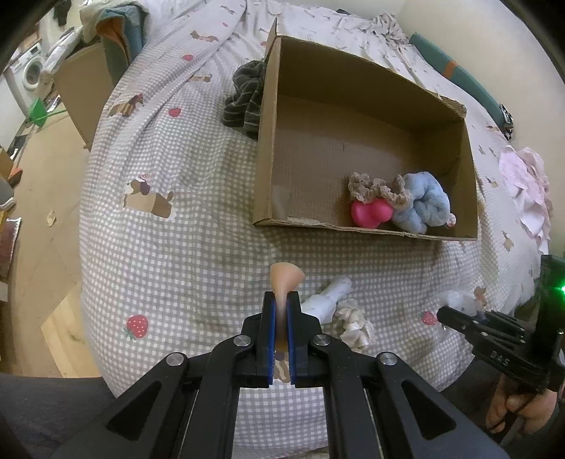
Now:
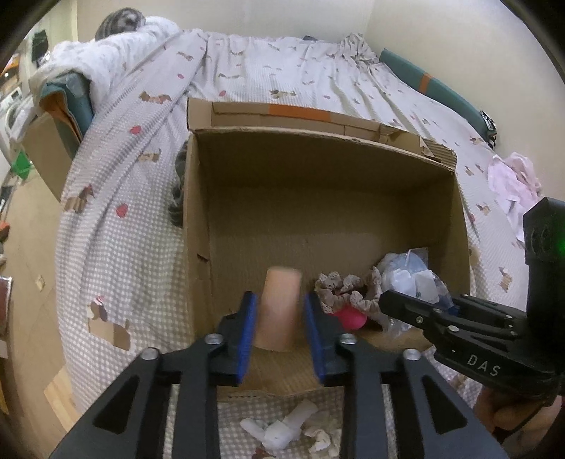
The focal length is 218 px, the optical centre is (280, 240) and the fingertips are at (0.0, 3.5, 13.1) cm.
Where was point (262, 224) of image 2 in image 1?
[308, 126]
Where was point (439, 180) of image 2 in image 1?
[451, 124]
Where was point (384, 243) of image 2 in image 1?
[403, 165]
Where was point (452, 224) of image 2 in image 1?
[461, 159]
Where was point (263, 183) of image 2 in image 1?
[312, 97]
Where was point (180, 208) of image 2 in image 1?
[241, 107]
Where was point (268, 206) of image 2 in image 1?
[314, 114]
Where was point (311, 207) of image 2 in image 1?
[347, 123]
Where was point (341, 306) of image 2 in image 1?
[372, 197]
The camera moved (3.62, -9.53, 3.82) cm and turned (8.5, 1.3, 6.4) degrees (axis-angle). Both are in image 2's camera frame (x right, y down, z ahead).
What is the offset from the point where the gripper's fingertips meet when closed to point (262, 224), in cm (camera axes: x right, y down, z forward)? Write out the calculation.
Same point in image 1: (308, 126)
Lens distortion: too large to triangulate
Depth by eye ≈ 23.6 cm
Right of the camera = (x − centre x) × depth / focal length = (262 − 280) × 23.6 / 218 = -1.9 cm
Down from the camera = (y − centre y) × depth / focal length = (224 − 240) × 23.6 / 218 = -1.7 cm
Offset = (right, down, depth) − fingertips = (-1.9, -1.7, 23.6) − (0.0, 3.5, 13.1) = (-1.9, -5.2, 10.5) cm
Between the fingers? no
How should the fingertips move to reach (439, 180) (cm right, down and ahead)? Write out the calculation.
Same point in image 1: (451, 124)
Lens distortion: too large to triangulate
Depth by eye ≈ 21.5 cm
Right of the camera ≈ 20.3 cm
Down from the camera ≈ -7.6 cm
Offset = (right, down, depth) − fingertips = (20.3, -7.6, 21.5) − (0.0, 3.5, 13.1) = (20.3, -11.1, 8.4) cm
Between the fingers? no
